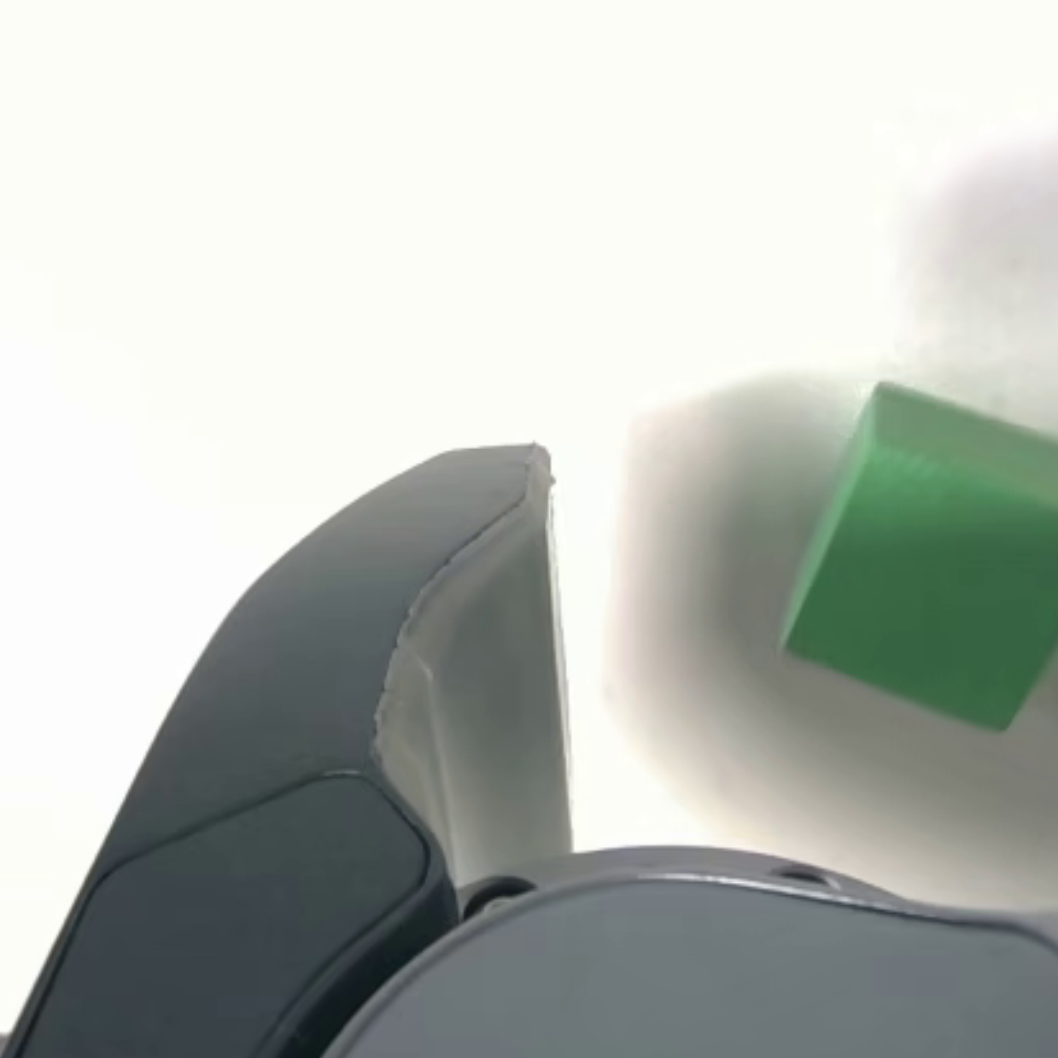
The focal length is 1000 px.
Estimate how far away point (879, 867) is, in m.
0.23
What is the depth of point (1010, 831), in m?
0.21
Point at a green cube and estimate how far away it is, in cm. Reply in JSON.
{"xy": [969, 531], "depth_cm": 15.4}
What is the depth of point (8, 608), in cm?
28.9
